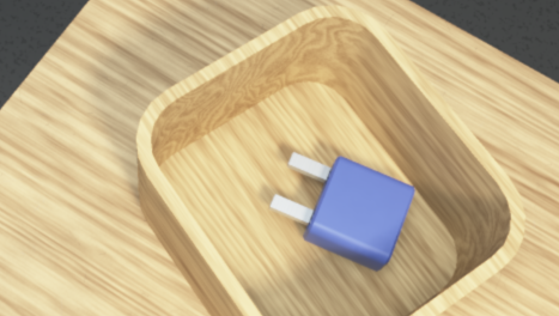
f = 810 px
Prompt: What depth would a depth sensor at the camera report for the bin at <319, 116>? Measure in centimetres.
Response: 39.0

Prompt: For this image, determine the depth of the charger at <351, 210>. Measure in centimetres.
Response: 35.3

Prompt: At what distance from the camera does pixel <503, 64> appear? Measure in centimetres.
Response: 41.9

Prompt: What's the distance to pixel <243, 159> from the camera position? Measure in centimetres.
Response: 37.6

